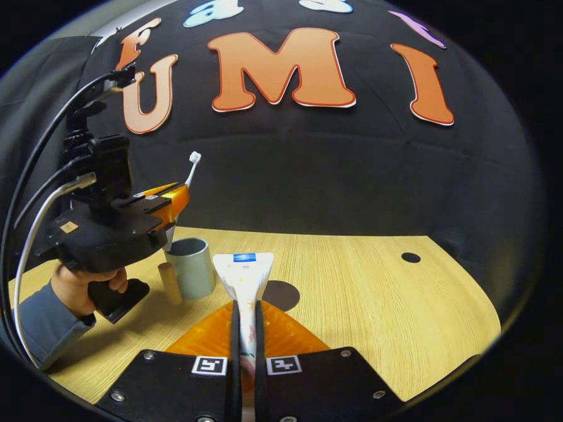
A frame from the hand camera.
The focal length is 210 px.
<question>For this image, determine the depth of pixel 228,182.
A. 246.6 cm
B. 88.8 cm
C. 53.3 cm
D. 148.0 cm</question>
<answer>C</answer>
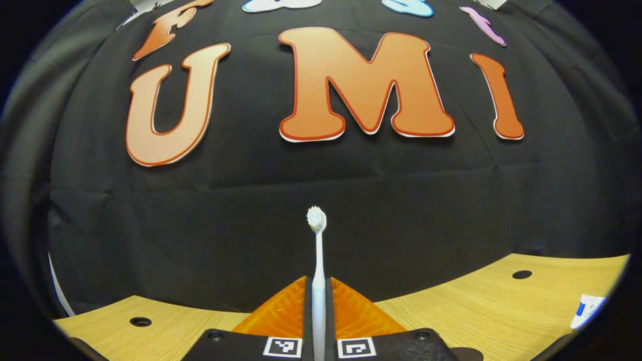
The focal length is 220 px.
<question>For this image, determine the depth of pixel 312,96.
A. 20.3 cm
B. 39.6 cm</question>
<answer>B</answer>
